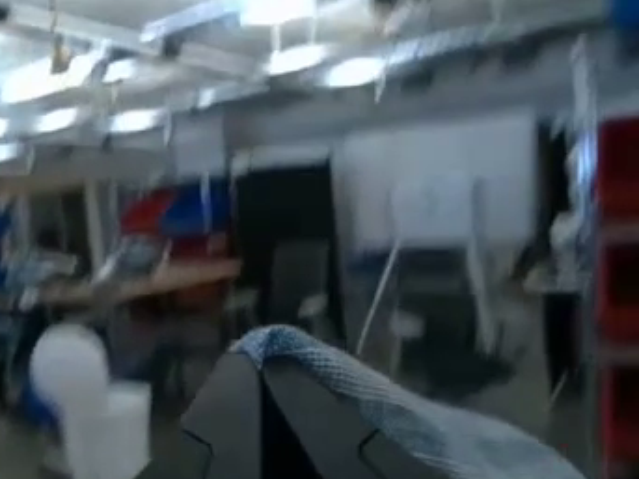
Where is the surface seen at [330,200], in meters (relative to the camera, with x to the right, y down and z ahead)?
(0.061, -0.275, 4.432)

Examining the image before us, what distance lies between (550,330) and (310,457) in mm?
4277

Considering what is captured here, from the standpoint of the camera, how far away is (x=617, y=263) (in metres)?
2.05

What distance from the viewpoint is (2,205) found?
14.219ft

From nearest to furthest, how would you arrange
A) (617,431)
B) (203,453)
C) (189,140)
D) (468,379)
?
(203,453) → (617,431) → (468,379) → (189,140)

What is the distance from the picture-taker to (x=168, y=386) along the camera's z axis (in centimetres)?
422.0

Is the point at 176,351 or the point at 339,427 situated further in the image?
the point at 176,351

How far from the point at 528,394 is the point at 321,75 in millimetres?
2573

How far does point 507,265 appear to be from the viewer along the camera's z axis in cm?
412.4

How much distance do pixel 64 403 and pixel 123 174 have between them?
2.55m

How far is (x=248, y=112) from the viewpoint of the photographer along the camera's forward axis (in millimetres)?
4657

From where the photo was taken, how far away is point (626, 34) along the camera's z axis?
200.1 centimetres

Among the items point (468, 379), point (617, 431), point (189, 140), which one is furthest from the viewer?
point (189, 140)

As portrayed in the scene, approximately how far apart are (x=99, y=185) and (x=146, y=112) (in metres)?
0.70

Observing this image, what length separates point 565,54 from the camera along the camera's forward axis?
4.06 meters

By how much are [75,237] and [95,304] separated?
1016 mm

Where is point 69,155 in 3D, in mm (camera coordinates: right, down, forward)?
(-1993, -679, 4618)

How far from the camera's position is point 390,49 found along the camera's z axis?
427.0 centimetres

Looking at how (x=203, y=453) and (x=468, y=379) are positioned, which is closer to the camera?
(x=203, y=453)

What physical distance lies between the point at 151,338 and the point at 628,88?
318.5 centimetres

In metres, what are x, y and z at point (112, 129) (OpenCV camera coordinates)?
(-1.659, -0.887, 4.701)

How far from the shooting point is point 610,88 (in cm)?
240.1

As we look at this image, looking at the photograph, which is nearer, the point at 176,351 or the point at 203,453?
the point at 203,453
